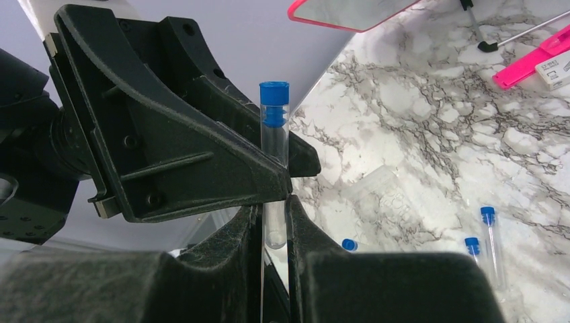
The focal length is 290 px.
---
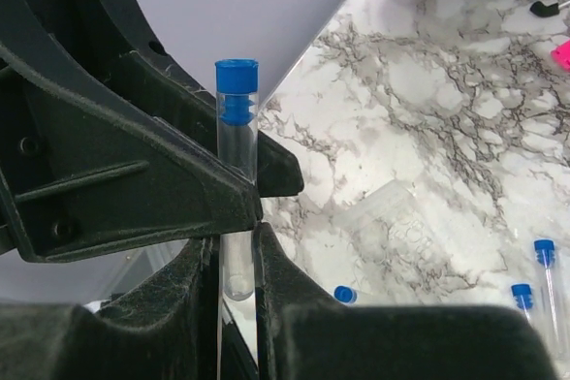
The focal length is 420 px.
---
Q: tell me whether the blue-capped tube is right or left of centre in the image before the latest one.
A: right
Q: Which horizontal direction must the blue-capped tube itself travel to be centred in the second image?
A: left
